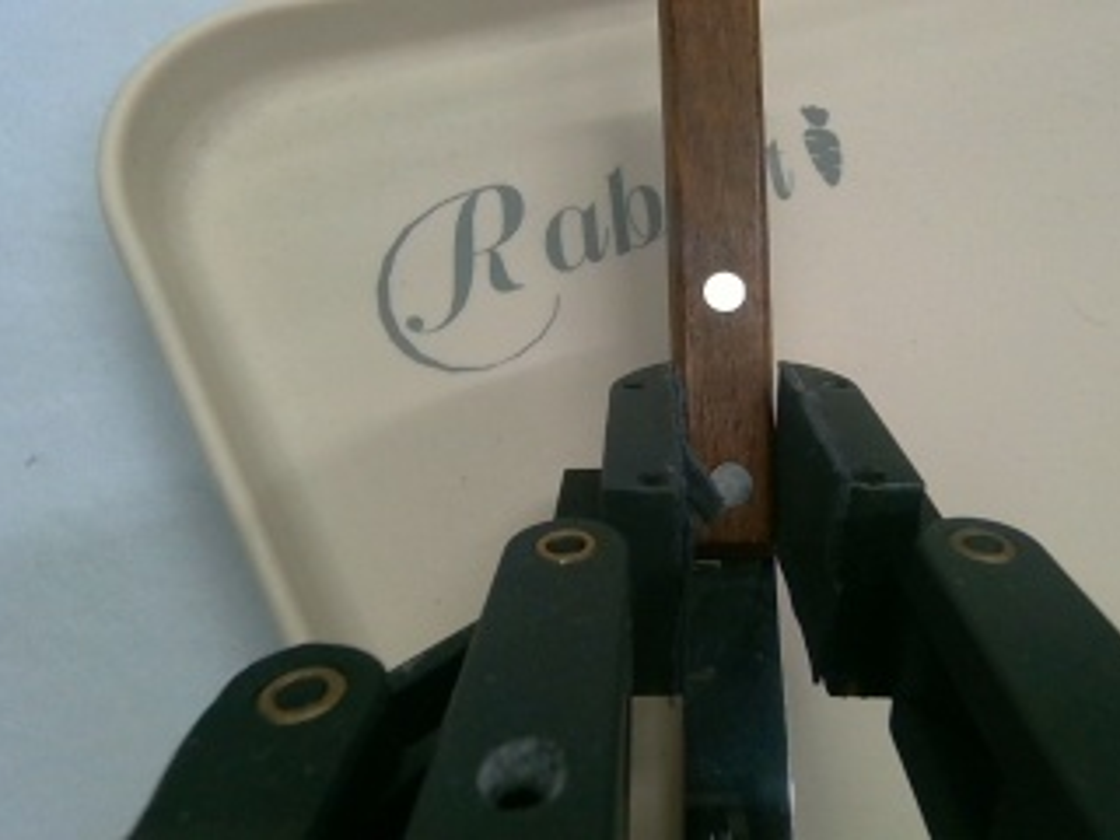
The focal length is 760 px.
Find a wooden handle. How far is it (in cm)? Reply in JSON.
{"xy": [715, 264], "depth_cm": 10.1}
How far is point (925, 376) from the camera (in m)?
0.146
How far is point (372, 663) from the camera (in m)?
0.063
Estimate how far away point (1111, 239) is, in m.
0.173
